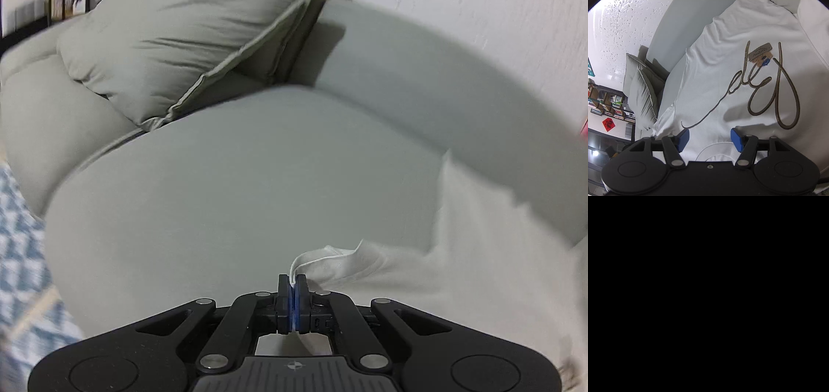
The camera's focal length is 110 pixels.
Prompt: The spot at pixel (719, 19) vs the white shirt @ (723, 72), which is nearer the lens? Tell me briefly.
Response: Looks like the white shirt @ (723, 72).

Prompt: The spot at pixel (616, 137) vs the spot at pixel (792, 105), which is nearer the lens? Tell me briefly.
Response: Looks like the spot at pixel (792, 105).

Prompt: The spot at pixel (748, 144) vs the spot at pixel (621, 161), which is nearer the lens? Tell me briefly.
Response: Looks like the spot at pixel (621, 161).

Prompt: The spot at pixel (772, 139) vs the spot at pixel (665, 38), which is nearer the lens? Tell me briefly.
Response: Looks like the spot at pixel (772, 139).

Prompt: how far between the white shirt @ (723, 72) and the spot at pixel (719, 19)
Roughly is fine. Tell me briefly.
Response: Around 291 millimetres.

